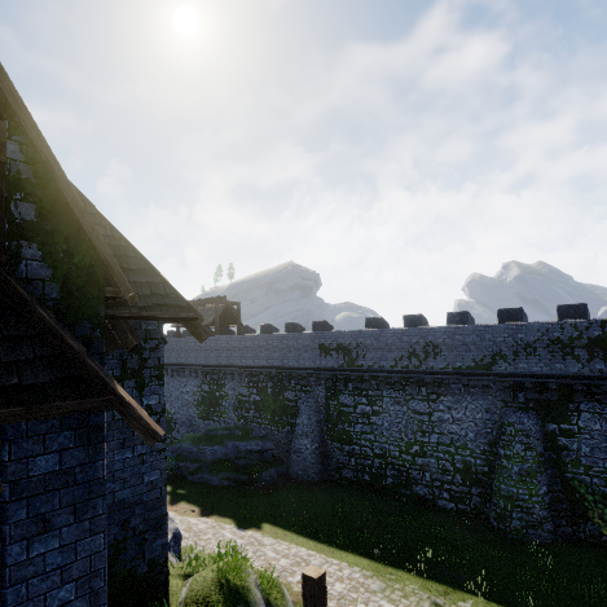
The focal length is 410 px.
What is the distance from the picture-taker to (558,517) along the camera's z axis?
67.4ft

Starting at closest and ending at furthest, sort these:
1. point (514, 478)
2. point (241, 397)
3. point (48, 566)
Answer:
point (48, 566), point (514, 478), point (241, 397)

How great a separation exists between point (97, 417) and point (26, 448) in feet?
2.32

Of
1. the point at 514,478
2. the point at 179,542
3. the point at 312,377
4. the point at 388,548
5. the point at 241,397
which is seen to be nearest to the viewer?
the point at 179,542

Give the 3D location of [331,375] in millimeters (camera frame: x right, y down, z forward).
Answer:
(1825, 5185, 29185)

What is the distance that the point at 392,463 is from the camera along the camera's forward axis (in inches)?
1029

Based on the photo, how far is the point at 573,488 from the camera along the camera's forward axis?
2072 cm

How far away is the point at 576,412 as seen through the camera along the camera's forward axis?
20.9m

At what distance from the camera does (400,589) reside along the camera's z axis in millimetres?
15543

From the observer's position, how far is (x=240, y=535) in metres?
19.5

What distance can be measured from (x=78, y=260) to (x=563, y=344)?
73.5ft

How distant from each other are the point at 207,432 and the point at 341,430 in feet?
33.5

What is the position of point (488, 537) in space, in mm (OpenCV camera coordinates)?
(8640, 11187, 20098)

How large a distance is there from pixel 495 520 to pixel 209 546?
14.0m

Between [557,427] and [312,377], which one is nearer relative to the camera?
[557,427]

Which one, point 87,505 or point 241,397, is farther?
point 241,397

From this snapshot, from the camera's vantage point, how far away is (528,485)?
20.4 metres

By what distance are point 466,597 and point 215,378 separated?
83.9 ft

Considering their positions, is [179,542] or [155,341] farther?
[179,542]

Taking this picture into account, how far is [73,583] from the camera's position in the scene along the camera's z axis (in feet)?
12.3

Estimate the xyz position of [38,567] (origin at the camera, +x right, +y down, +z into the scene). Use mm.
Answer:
(-2492, 2480, 3510)

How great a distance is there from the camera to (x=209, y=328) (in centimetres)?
4325

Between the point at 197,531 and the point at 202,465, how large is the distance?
27.4ft
